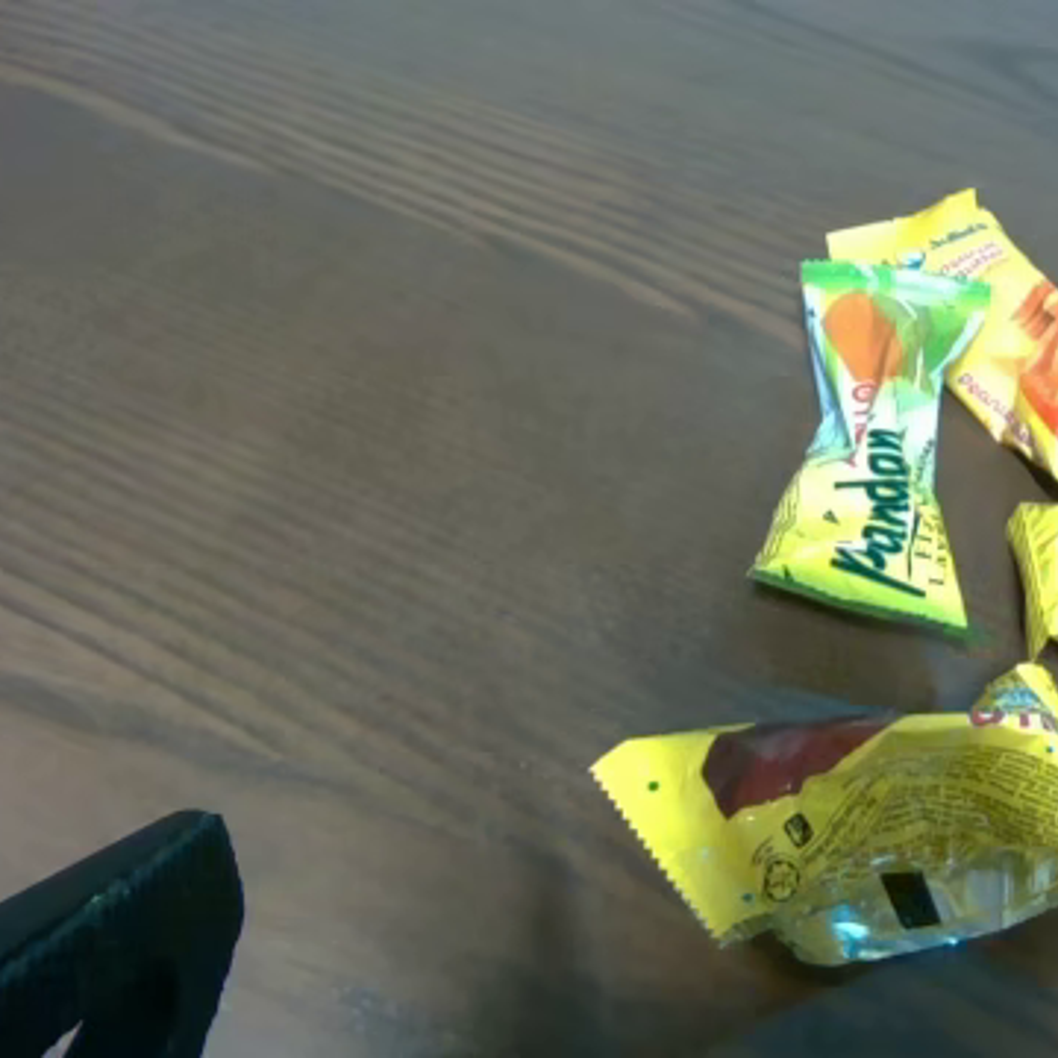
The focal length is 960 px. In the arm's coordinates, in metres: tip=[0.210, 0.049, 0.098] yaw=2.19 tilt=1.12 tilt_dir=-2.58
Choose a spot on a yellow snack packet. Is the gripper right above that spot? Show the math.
Yellow snack packet: pixel (874, 836)
Spot straight below the gripper: (582, 1056)
Gap right in the image: about 0.051 m
Gap up in the image: about 0.034 m
Image right, in the arm's axes = (cos(yaw), sin(yaw)) = (cos(2.19), sin(2.19)) = (-0.580, 0.814)
Image up, in the arm's axes = (-sin(yaw), cos(yaw)) = (-0.814, -0.580)
Move = gap right * image right + gap up * image up = 0.051 * (-0.580, 0.814) + 0.034 * (-0.814, -0.580) = (-0.057, 0.022) m
New position = tip + move = (0.210, 0.049) + (-0.057, 0.022) = (0.153, 0.071) m
Length of the move = sqrt((-0.057)^2 + 0.022^2) = 0.061 m
Lined up (within 0.02 m)? 0.061 >= 0.02, so no
